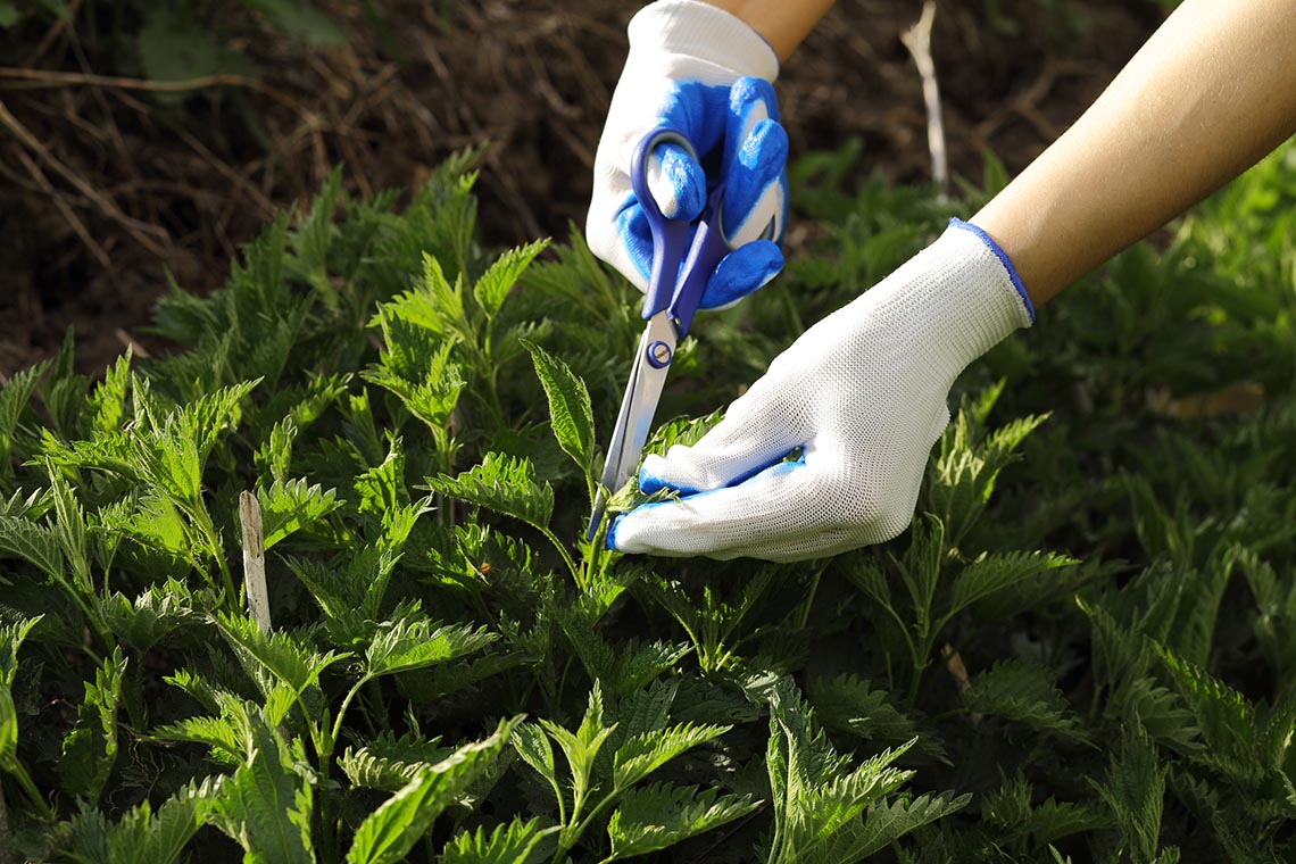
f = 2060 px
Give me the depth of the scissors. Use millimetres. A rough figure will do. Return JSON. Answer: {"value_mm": 907}
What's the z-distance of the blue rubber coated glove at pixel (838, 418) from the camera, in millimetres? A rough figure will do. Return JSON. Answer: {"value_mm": 876}
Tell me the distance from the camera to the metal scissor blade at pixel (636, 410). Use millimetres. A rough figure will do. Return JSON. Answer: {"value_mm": 893}
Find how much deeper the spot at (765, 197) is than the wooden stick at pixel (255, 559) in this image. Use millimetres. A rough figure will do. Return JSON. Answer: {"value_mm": 156}
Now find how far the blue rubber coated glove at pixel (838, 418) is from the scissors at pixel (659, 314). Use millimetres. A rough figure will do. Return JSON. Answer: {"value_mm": 94}
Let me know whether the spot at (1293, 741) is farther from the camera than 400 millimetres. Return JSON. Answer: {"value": true}
